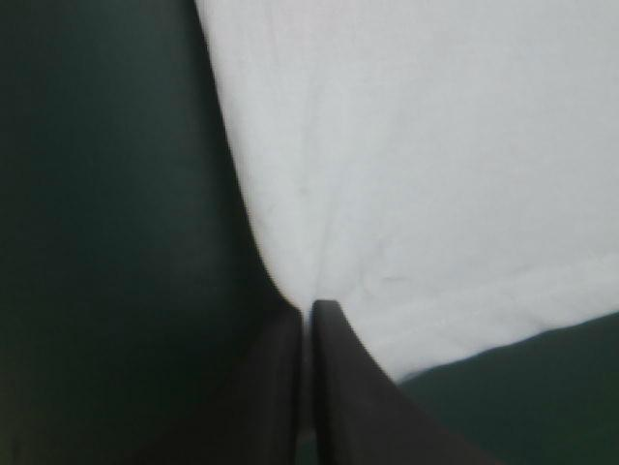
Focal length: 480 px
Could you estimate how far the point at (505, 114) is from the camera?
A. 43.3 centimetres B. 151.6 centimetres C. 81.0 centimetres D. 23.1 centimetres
D. 23.1 centimetres
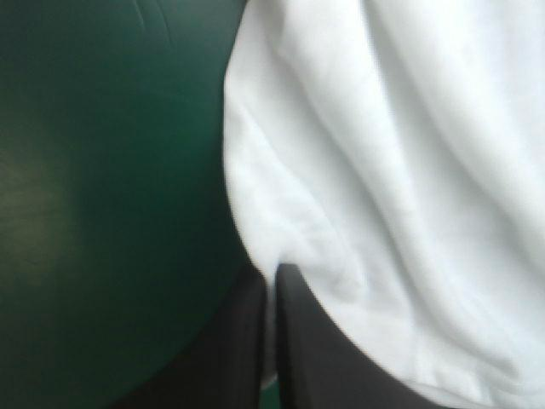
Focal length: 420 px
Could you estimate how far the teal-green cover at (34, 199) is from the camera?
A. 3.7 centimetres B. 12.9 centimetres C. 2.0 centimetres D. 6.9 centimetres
B. 12.9 centimetres
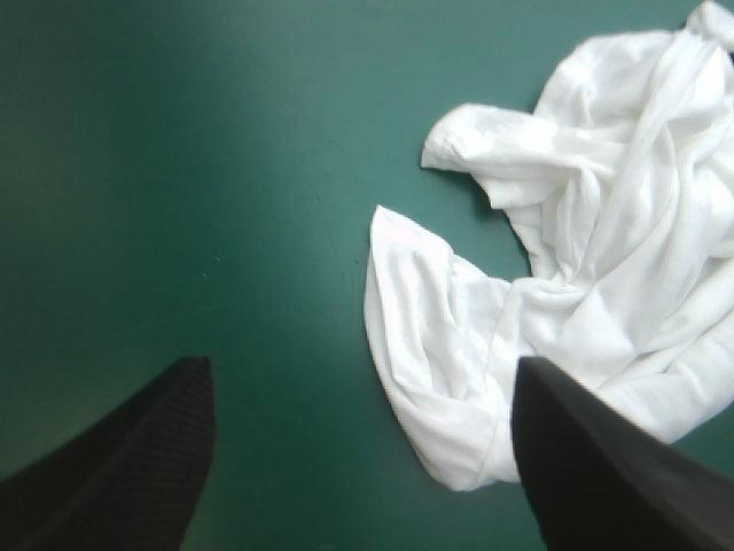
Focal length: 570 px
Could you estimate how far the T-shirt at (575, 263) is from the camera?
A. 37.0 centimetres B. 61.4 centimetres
A. 37.0 centimetres
